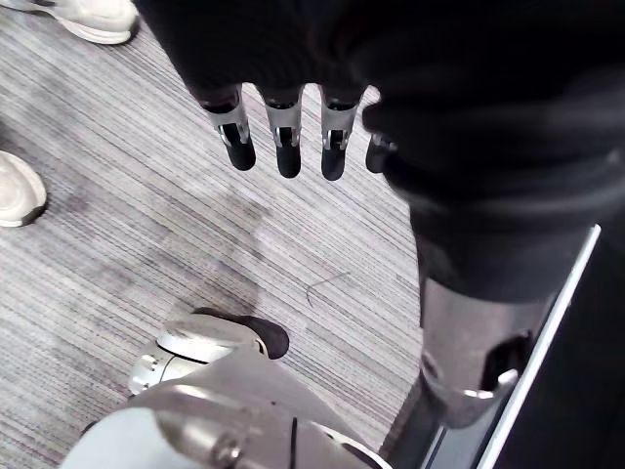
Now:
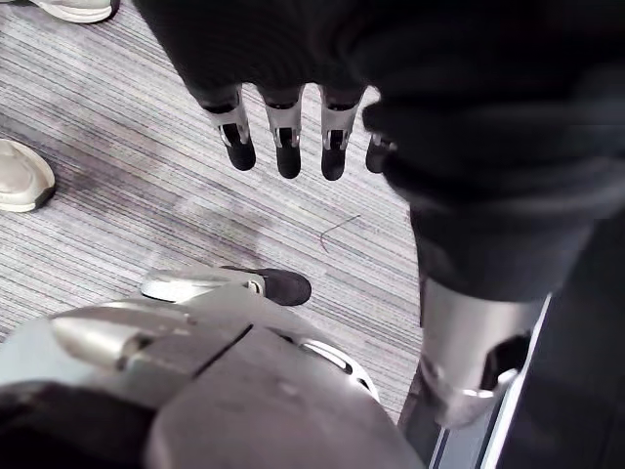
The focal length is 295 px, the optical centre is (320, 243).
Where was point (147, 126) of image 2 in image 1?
[149, 156]
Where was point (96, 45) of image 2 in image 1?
[109, 67]
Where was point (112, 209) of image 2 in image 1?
[100, 235]
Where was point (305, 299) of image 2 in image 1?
[282, 353]
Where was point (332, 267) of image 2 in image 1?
[314, 322]
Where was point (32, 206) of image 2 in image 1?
[19, 223]
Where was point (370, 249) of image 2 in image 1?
[355, 309]
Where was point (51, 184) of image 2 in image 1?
[42, 202]
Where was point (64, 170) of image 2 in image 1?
[58, 190]
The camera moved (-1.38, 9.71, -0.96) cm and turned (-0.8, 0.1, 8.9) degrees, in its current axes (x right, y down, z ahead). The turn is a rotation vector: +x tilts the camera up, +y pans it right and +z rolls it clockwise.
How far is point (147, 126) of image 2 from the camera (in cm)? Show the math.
Same point in image 1: (149, 156)
Lens distortion: small
With the camera's turn undone = (149, 156) rotated by (0.8, -0.1, -8.9) degrees = (136, 179)
Disparity in y = 179 - 126 = 53 px
Pixels from centre = 179 - 243 = -64 px
Depth = (focal length × move down - pixels from centre × move ahead) / disparity = (295 × 9.71 - (-64) × (-0.96)) / 53 = (2864.45 - 61.44) / 53 = 2803.01 / 53 = 52.9 cm
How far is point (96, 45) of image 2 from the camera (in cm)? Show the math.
Same point in image 1: (109, 67)
Lens distortion: small
With the camera's turn undone = (109, 67) rotated by (0.8, -0.1, -8.9) degrees = (81, 96)
Disparity in y = 96 - 45 = 51 px
Pixels from centre = 96 - 243 = -147 px
Depth = (focal length × move down - pixels from centre × move ahead) / disparity = (295 × 9.71 - (-147) × (-0.96)) / 51 = (2864.45 - 141.12) / 51 = 2723.33 / 51 = 53.4 cm
